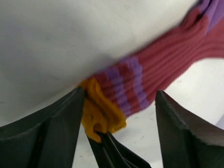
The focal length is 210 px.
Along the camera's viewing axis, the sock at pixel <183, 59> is 0.226m out.
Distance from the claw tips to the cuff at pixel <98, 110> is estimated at 0.030m.
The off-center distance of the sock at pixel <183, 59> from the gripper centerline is 0.064m right.
